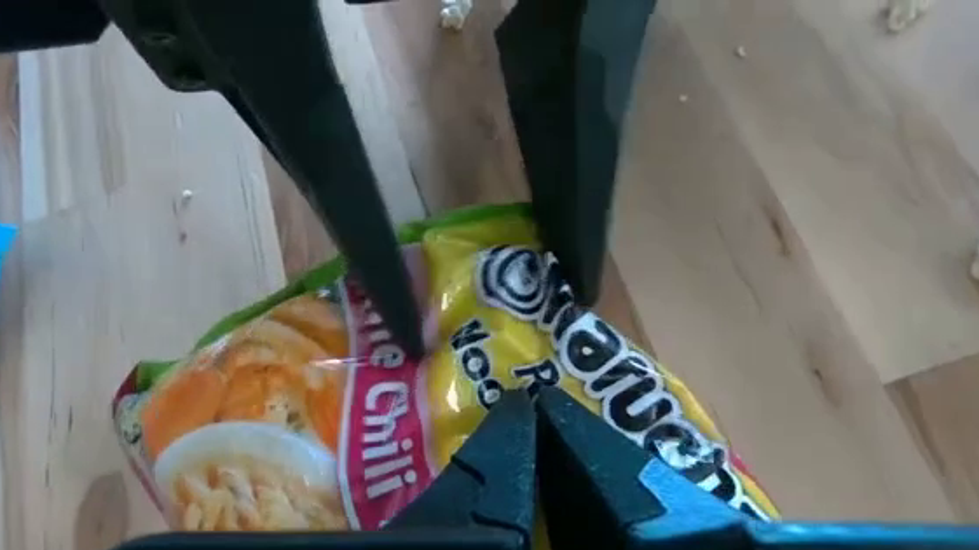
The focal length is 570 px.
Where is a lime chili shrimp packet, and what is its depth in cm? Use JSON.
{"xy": [292, 430], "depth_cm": 10.6}
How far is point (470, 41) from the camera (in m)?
0.177
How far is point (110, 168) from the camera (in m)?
0.190
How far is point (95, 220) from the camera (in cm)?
18.4
